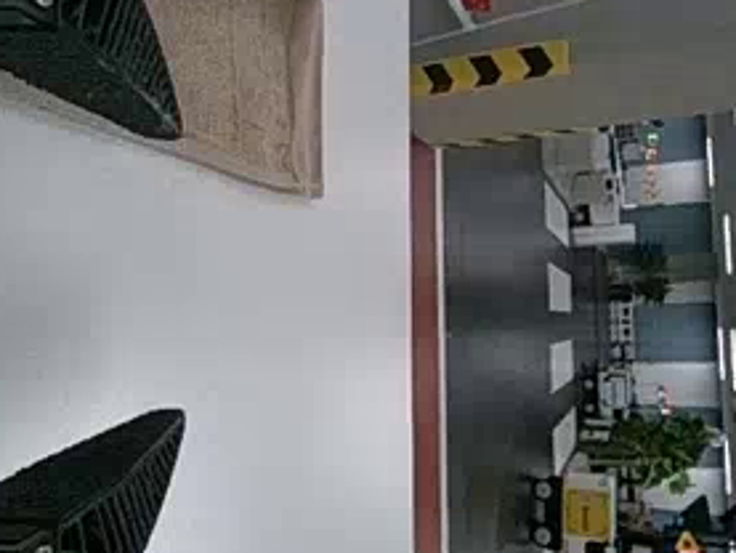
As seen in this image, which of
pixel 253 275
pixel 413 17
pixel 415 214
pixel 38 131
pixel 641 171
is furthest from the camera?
pixel 641 171

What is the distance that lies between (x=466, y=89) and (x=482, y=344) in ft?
6.796

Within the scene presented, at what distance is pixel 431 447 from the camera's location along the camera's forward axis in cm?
291.1

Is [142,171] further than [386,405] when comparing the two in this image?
No

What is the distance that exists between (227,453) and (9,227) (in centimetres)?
16.6

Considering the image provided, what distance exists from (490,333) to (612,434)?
539.1 centimetres

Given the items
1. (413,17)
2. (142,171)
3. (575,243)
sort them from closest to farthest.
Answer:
1. (142,171)
2. (413,17)
3. (575,243)

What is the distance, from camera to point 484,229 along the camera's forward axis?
157.91 inches

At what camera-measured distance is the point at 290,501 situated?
1.255 ft

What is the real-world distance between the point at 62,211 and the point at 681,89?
2482 millimetres

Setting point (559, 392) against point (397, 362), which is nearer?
point (397, 362)

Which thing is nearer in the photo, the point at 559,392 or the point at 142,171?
the point at 142,171

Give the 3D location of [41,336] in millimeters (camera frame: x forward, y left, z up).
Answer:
(237, 129, -24)

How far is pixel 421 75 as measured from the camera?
7.326 feet

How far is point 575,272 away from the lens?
8488 mm

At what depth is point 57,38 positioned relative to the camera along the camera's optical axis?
0.486 feet

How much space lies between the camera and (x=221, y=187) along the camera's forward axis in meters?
0.334

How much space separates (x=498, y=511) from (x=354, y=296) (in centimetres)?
404.5

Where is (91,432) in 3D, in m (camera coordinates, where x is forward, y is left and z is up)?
(0.256, 0.118, -0.067)

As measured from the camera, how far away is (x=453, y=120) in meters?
2.583

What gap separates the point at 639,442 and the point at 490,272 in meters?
5.491

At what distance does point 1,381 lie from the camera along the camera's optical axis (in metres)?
0.223

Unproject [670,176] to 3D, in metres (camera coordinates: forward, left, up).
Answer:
(11.028, -6.024, 1.981)
